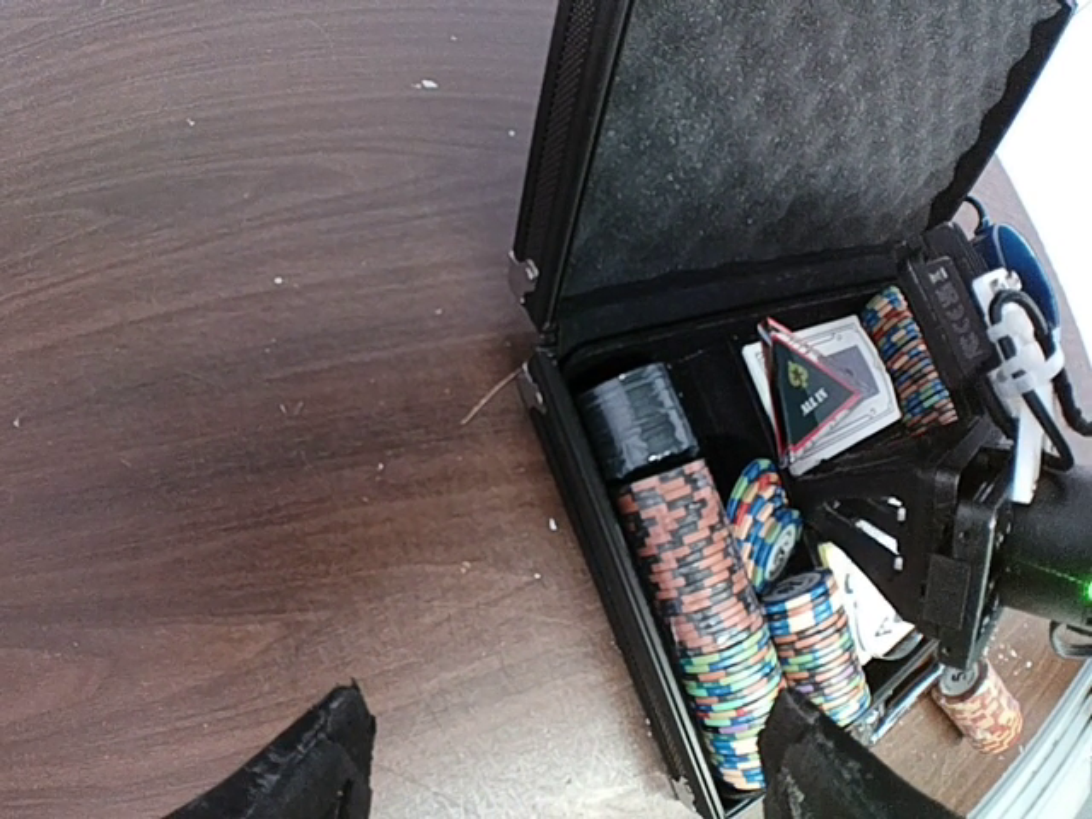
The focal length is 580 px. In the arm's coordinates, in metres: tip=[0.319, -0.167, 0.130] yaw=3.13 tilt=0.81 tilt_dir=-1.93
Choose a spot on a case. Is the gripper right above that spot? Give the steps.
Case: pixel (741, 162)
Where the gripper would land: (460, 663)
Error right in the image: about 0.081 m
Error up in the image: about 0.181 m
Image right, in the arm's axes = (cos(yaw), sin(yaw)) = (cos(3.13), sin(3.13)) = (-1.000, 0.012)
Image up, in the arm's axes = (-sin(yaw), cos(yaw)) = (-0.012, -1.000)
Move = error right * image right + error up * image up = 0.081 * (-1.000, 0.012) + 0.181 * (-0.012, -1.000) = (-0.083, -0.180) m
Target = tip + move = (0.319, -0.167) + (-0.083, -0.180) = (0.236, -0.347) m
Length of the move = sqrt((-0.083)^2 + (-0.180)^2) = 0.198 m
Lined up (within 0.02 m)? 0.198 >= 0.02, so no
